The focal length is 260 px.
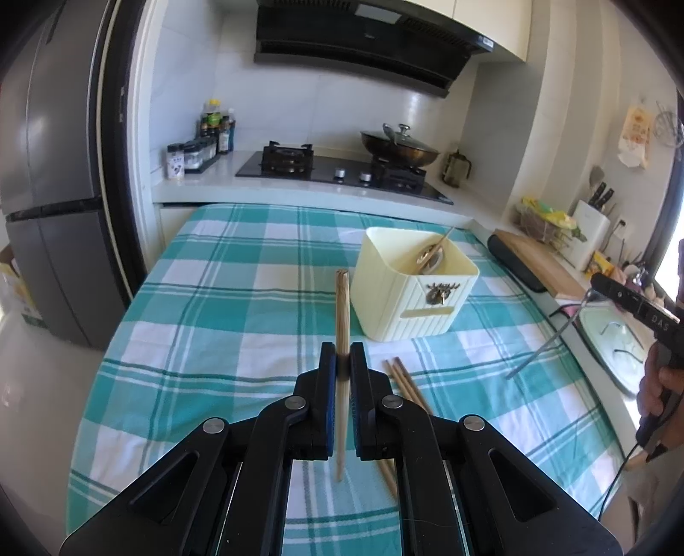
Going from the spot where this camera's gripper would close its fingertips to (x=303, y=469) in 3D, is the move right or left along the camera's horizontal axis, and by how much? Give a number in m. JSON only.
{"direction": "left", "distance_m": 0.037}

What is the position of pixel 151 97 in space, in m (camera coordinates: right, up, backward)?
(-0.506, 0.499, -0.435)

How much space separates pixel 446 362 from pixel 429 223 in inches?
21.18

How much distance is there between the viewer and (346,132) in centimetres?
110.0

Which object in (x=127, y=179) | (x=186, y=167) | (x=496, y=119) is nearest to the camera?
(x=127, y=179)

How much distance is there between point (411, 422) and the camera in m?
0.063

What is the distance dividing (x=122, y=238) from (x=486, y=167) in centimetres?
143.6

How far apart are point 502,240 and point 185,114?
1137 millimetres

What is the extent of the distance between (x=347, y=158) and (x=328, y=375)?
49.17 inches

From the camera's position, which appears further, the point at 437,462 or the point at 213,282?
the point at 213,282

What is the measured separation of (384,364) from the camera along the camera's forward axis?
0.351 m

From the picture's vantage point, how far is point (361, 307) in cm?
40.1

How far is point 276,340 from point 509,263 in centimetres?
63.1

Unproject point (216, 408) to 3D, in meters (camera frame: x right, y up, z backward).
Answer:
(-0.140, -0.142, -0.252)

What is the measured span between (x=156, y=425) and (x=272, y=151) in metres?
0.892

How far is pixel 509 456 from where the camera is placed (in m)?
0.045

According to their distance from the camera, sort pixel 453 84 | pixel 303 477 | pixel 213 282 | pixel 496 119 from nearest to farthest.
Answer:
pixel 303 477 < pixel 213 282 < pixel 496 119 < pixel 453 84

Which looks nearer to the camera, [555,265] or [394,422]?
[394,422]

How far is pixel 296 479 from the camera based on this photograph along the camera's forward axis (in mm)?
210

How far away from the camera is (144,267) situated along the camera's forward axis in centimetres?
66.6

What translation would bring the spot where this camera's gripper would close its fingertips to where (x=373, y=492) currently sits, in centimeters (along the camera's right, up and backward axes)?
(3.6, -18.1, -7.8)

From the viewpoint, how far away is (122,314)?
0.762 m

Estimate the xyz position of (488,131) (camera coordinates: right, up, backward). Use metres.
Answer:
(0.691, 0.706, -0.933)

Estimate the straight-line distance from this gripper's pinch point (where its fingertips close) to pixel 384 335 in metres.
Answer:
0.254

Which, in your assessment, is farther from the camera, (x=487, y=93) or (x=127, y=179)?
(x=487, y=93)

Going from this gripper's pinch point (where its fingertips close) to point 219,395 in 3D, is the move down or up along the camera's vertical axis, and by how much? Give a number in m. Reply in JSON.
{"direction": "down", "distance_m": 0.097}

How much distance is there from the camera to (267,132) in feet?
3.422
